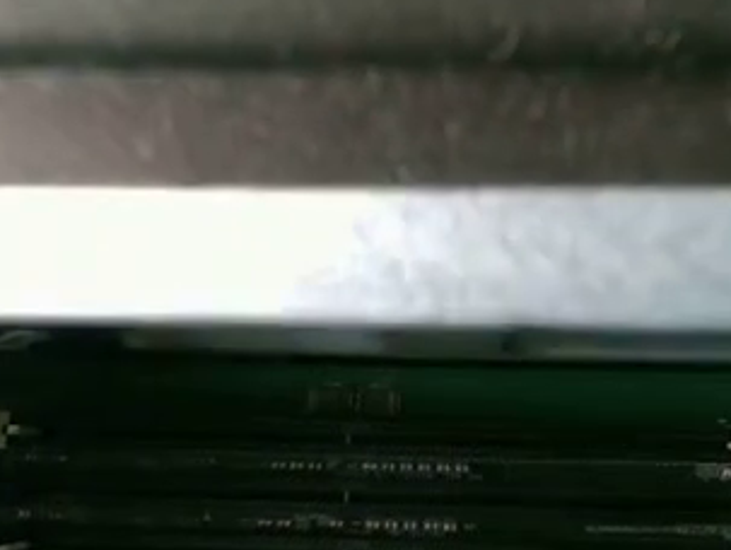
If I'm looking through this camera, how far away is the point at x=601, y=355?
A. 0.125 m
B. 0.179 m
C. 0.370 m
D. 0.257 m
B.
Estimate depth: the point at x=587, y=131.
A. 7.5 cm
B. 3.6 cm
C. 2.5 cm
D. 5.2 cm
B.
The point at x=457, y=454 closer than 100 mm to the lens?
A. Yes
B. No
B.
